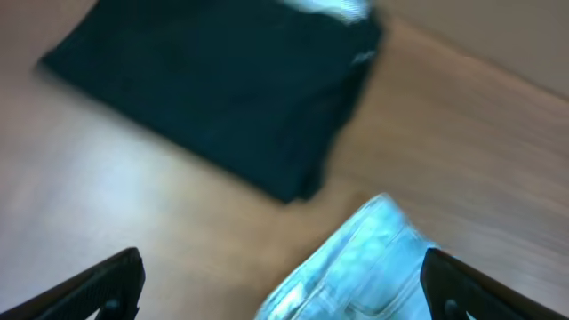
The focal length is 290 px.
The lateral shift required before the jaws line up with the black garment at pixel (236, 74) is 1.8 in to the left.
Measured from the fingertips, the denim at pixel (354, 283) is 9.2 in away.
In the gripper's frame, the black garment at pixel (236, 74) sits relative to its pointing line, up or down, at 1.0 in up.
